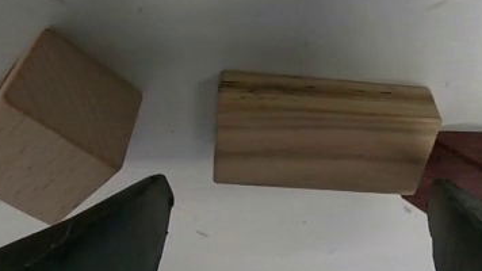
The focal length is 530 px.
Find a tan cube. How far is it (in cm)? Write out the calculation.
Location: (48, 137)
Endpoints: (5, 201), (100, 65)
Apparent size = √((100 - 5)² + (201 - 65)²) = 166 px
Physical size ≈ 4.0 cm
Depth = focal length · physical size / apparent size = 530 · 4.0 / 166 = 12.8 cm
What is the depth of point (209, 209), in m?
0.18
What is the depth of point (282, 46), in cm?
14.0
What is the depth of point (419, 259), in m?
0.20
